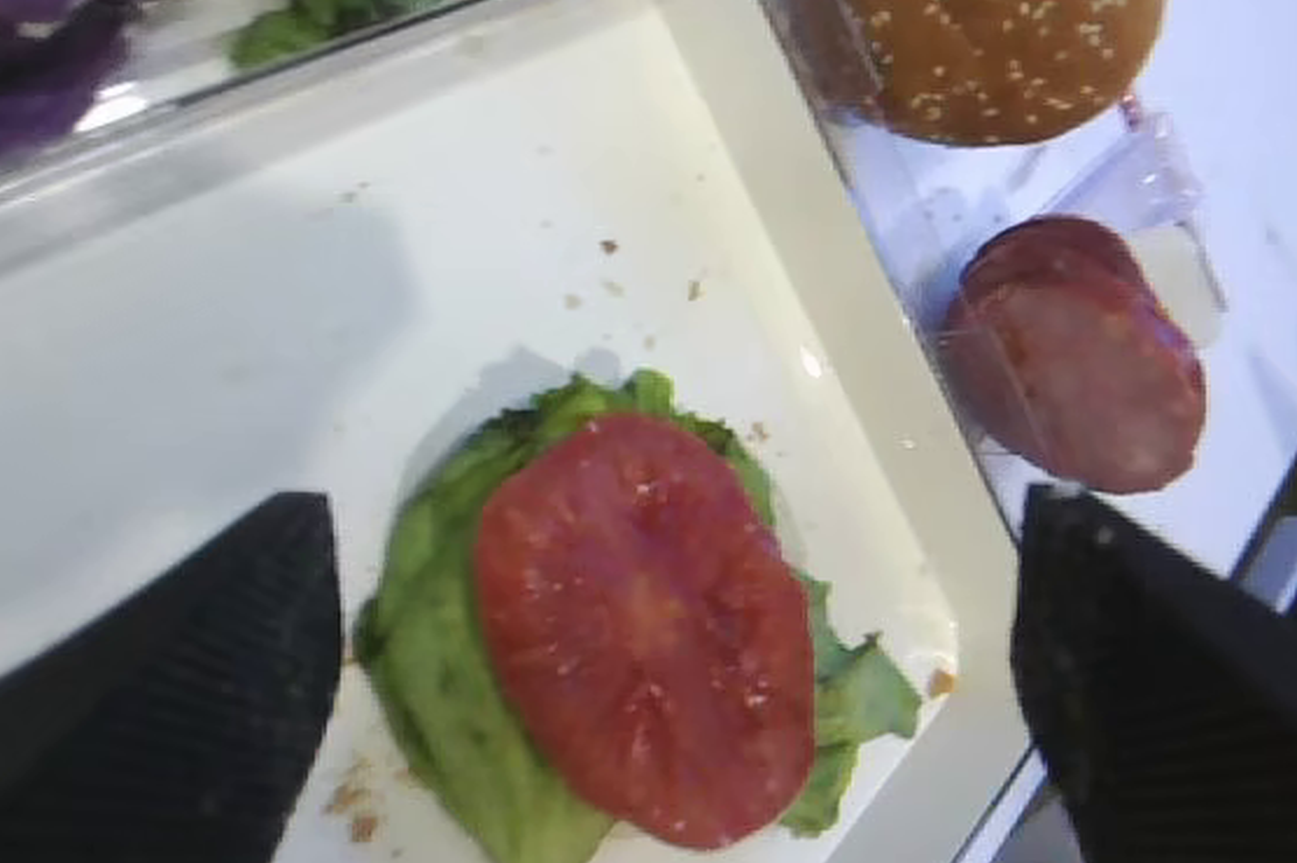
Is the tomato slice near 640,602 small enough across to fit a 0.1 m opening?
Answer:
Yep.
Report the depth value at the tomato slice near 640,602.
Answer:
0.207 m.
